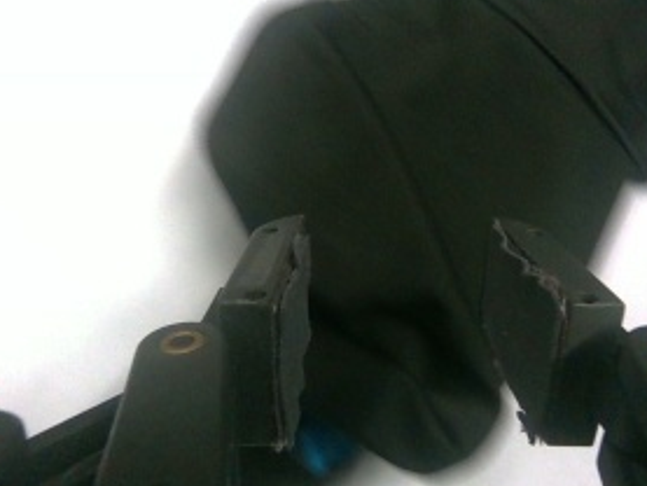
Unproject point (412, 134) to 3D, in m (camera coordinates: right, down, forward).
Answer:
(0.042, -0.050, 0.234)

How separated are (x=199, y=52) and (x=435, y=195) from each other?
0.136 m

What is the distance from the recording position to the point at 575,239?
0.722ft

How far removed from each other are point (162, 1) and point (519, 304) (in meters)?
0.258

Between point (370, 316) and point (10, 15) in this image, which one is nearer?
point (370, 316)

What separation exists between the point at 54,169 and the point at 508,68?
217 millimetres

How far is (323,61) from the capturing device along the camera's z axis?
24.5cm

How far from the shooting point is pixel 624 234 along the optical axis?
0.225m

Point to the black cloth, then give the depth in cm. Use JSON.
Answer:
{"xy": [416, 139], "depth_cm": 23.3}

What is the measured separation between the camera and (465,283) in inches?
8.07

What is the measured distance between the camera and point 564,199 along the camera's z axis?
0.746ft

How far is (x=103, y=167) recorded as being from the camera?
0.219 metres

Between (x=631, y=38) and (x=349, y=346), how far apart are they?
24.4 centimetres

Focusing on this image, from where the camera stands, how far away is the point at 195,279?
0.653ft

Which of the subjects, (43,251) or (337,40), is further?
(337,40)

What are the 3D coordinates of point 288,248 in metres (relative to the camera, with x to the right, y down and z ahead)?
(-0.006, 0.001, 0.094)

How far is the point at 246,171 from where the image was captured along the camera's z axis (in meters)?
0.218

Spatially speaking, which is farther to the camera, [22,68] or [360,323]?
[22,68]
